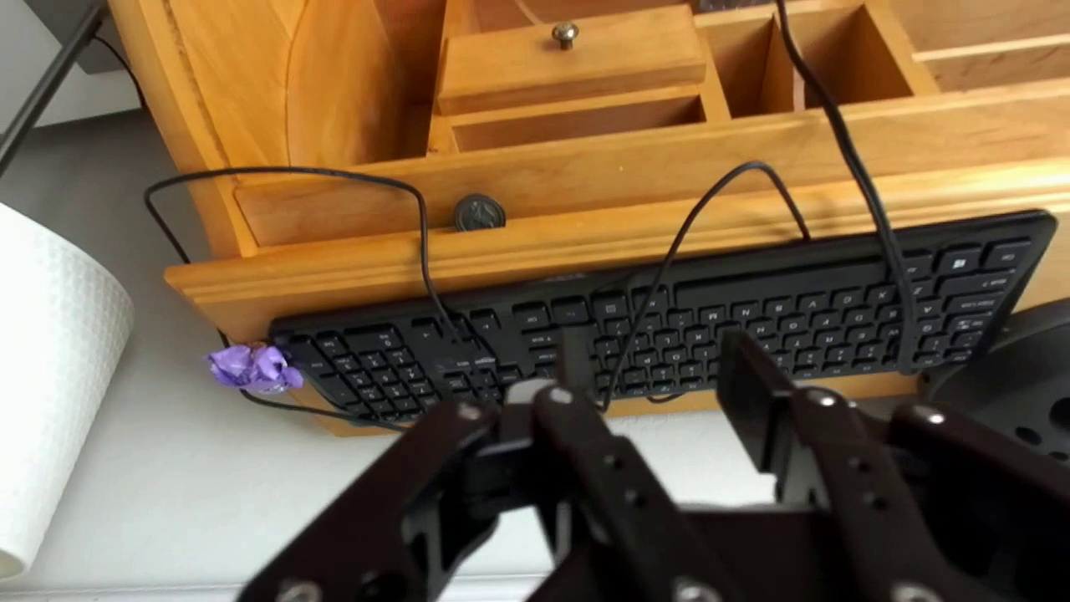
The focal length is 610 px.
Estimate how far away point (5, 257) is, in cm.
45.6
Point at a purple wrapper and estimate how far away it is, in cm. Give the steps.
Position in the image: (256, 367)
Endpoints: (209, 367), (299, 370)
Size in pixels = sqrt((299 - 209)^2 + (370 - 367)^2) = 90 px
True size ≈ 6.2 cm
Depth = focal length * true size / size in pixels = 610 * 6.2 / 90 = 42.0 cm
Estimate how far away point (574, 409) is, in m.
0.121
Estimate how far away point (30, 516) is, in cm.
45.2
